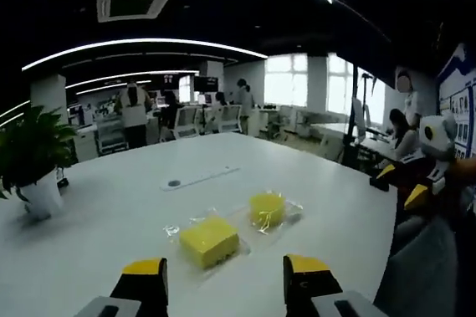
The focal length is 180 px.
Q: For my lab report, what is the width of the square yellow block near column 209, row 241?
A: The span of the square yellow block near column 209, row 241 from edge to edge is 0.096 m.
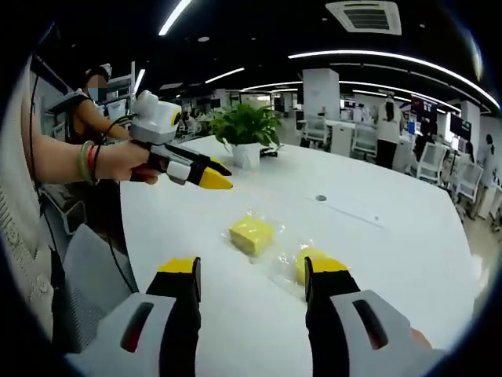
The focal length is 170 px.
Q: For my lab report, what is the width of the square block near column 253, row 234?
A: The span of the square block near column 253, row 234 from edge to edge is 0.095 m.
